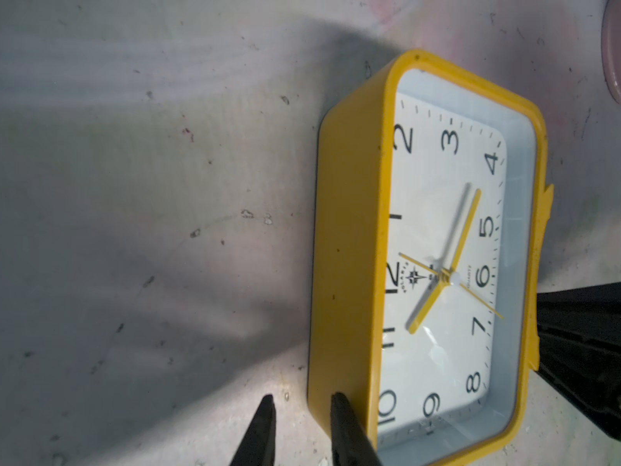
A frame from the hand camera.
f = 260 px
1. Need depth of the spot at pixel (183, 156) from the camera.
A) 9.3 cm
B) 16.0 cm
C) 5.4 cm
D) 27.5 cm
A
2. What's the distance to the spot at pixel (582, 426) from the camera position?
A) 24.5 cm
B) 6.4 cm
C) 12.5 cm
A
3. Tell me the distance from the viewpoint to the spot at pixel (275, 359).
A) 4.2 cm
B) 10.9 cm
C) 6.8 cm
B
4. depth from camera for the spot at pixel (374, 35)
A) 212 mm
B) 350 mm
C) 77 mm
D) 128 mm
D
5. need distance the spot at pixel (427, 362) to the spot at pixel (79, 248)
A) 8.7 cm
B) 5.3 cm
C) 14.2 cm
C
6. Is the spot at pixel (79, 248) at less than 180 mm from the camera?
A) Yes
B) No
A
